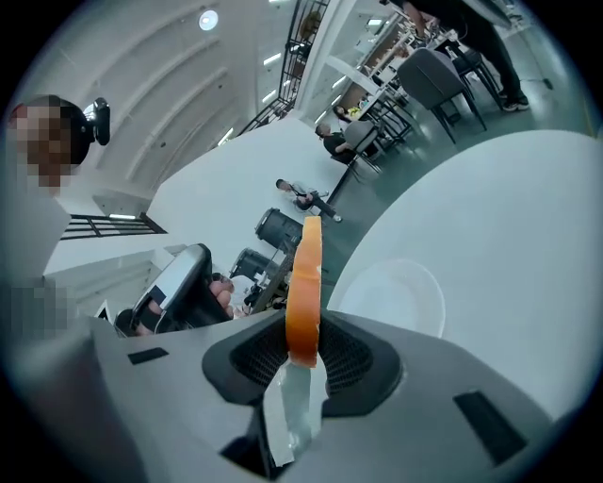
More than 200 centimetres between the camera and pixel x=259, y=125? Write 1 for yes and 0 for no.
1
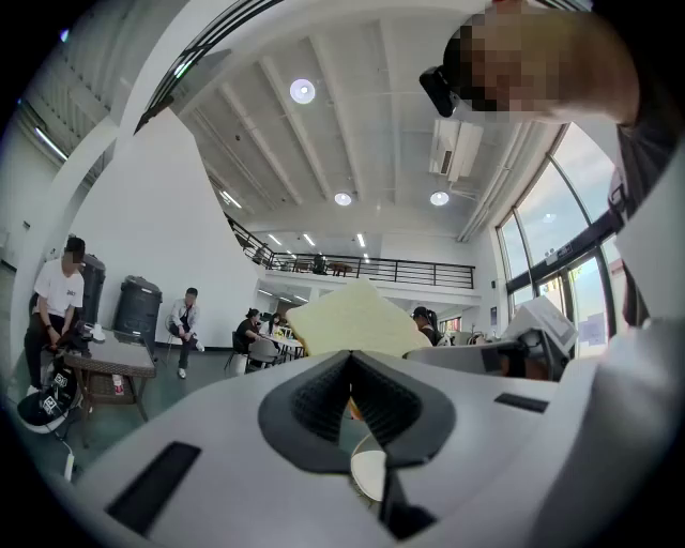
More than 700 centimetres between the camera and pixel x=262, y=142? Write 1 for yes and 0 for no.
0
